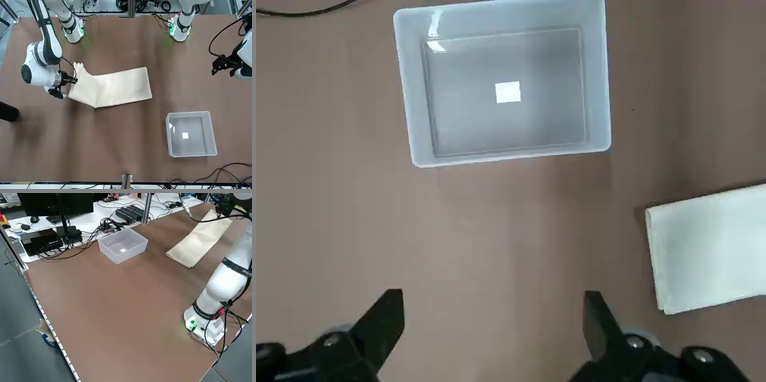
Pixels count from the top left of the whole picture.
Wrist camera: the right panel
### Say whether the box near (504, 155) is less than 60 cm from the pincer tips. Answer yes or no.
Yes.

